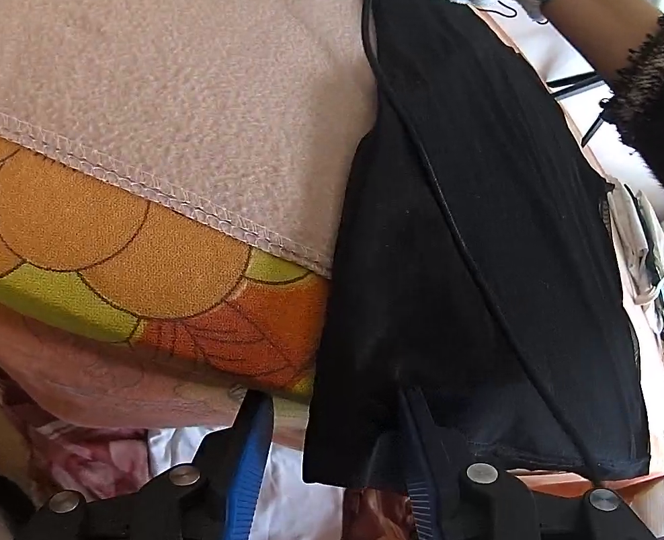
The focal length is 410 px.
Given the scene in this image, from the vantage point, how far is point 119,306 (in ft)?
0.313

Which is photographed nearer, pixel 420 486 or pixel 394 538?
pixel 420 486

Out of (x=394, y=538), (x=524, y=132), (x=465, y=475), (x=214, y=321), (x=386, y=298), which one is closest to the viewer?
(x=465, y=475)

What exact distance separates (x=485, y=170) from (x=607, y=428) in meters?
0.212

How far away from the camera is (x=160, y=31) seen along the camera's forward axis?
5.02 inches

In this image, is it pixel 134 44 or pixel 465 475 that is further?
pixel 134 44

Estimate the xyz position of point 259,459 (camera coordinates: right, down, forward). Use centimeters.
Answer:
(-1.8, 4.6, 9.3)

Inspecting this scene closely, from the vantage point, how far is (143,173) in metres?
0.107

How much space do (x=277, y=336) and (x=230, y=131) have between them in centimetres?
7.0

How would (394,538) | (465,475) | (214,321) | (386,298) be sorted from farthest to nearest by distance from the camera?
(394,538) → (386,298) → (214,321) → (465,475)

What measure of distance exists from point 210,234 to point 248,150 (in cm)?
3.5

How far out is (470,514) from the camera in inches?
2.55

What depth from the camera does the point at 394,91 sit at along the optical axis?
0.201 m

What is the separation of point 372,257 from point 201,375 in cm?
7.0

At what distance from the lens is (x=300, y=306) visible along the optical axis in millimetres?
128

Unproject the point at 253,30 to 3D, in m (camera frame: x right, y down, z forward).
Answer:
(-0.035, -0.106, 0.160)

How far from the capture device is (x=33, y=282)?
0.083m

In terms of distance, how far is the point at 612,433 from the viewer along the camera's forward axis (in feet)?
0.830

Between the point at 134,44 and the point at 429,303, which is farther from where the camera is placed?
the point at 429,303

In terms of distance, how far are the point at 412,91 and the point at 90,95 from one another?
168mm

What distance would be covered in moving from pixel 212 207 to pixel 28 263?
0.055m

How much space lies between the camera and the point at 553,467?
17.9 centimetres

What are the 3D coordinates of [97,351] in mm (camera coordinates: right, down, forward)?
(-69, 23, 106)
